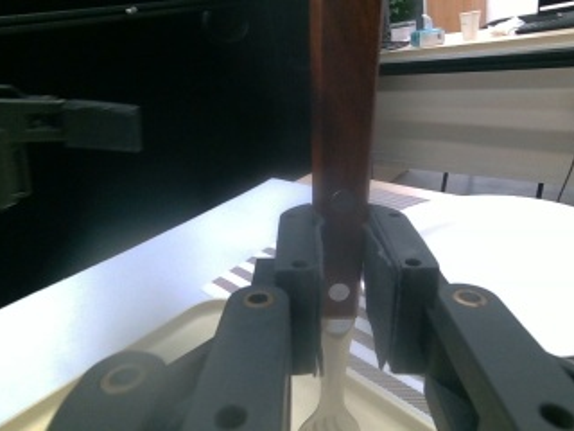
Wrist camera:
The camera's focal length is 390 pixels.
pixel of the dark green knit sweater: Not in view.
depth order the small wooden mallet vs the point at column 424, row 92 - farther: Can't see any small wooden mallet.
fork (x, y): column 341, row 99
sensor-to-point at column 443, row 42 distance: 1.47 m.
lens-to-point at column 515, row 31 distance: 1.32 m.
